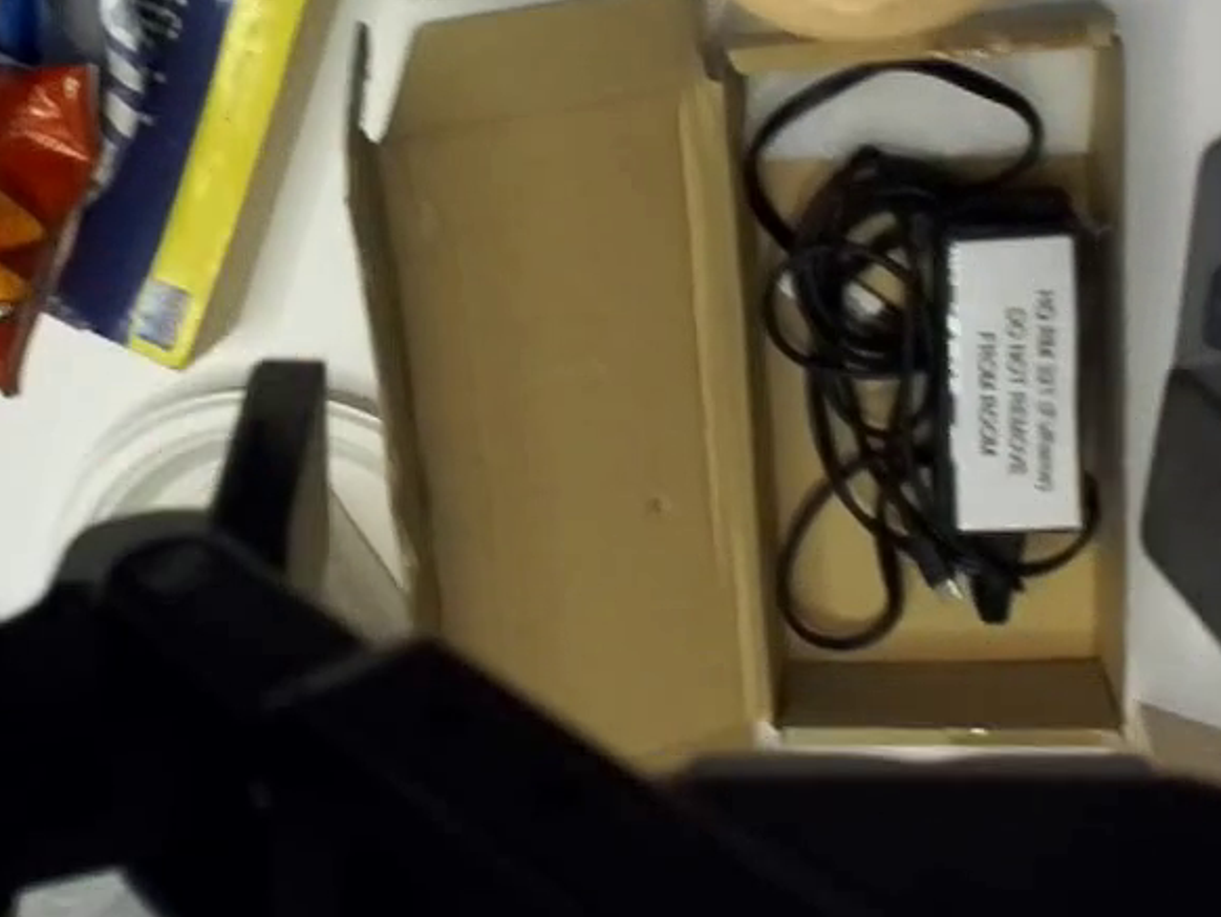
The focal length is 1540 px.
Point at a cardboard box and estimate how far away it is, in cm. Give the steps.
Pixel: (592, 399)
Edge pixels: (381, 381), (1116, 371)
Span in the image = √((1116 - 381)² + (381 - 371)²) = 735 px
True span ≈ 25.4 cm
Depth = focal length × true span / span in the image = 1540 × 25.4 / 735 = 53.2 cm
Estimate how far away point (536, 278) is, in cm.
51.1
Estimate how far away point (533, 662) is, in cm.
53.8
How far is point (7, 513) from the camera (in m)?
0.688
